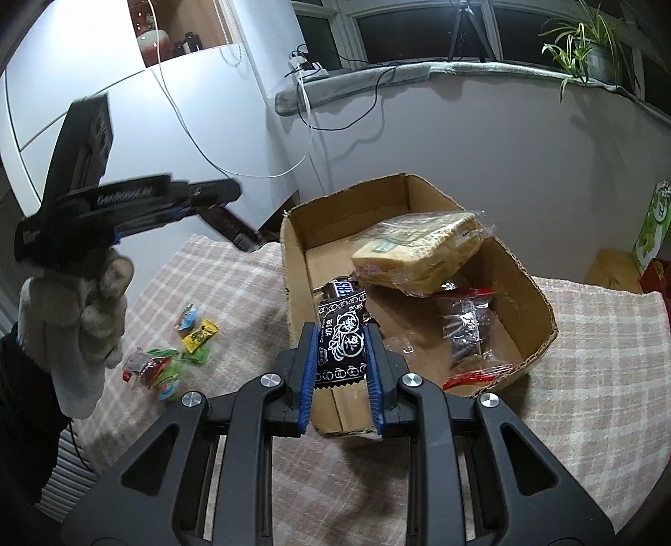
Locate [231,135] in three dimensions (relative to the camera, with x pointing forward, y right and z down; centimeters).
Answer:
(55.7, -26.8, -33.0)

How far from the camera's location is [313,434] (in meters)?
0.173

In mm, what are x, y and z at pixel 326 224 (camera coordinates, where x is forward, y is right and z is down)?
(328, -13, -52)

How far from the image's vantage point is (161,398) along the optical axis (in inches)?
7.94

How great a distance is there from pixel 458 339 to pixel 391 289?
0.094 m

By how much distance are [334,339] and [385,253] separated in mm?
109

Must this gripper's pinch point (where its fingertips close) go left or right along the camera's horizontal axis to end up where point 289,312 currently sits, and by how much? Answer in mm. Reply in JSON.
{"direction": "left", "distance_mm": 37}

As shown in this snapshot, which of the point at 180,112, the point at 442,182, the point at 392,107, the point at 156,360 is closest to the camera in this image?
the point at 156,360

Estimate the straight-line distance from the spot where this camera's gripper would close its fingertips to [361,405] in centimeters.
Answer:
8.9

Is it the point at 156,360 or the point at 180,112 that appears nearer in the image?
the point at 156,360

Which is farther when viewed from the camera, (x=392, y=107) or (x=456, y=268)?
(x=392, y=107)

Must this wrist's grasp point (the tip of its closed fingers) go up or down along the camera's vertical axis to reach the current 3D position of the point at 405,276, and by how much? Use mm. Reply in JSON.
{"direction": "up", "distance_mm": 29}

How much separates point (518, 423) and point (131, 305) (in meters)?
0.562

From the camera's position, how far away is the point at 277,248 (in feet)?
1.216

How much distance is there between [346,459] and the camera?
0.153m

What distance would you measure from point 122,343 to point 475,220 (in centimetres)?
51.3

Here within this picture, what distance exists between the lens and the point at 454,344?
0.559 feet

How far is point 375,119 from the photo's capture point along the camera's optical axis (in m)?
0.555

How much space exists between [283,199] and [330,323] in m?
0.715

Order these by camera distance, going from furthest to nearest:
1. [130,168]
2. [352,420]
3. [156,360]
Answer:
[130,168] → [156,360] → [352,420]

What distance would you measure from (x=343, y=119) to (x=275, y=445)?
2.203 ft

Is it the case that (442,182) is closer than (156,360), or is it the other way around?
(156,360)

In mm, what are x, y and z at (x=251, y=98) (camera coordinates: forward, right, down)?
(579, -237, -461)

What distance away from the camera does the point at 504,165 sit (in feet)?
1.571

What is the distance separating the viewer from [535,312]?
14.2 cm

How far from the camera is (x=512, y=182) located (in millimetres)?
493

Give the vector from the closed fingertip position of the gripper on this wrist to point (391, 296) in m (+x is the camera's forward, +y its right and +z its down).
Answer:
(0.117, 0.051, -0.007)
